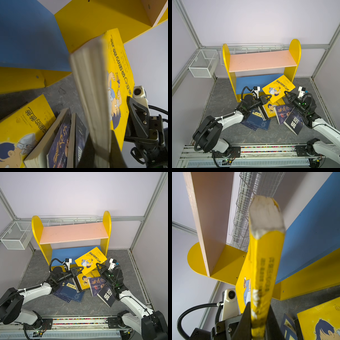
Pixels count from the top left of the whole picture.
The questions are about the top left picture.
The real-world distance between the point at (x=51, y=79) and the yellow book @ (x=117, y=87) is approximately 30.8 cm.
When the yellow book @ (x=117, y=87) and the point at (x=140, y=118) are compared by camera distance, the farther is the point at (x=140, y=118).
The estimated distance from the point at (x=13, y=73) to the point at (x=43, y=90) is 10.6 cm.
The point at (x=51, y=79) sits 38.3 cm from the camera.
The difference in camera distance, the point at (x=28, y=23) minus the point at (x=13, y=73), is -7.6 cm.
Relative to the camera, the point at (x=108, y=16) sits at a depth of 27.4 cm.
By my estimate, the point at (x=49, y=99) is 38.5 cm from the camera.
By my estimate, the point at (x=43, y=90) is 37.8 cm from the camera.
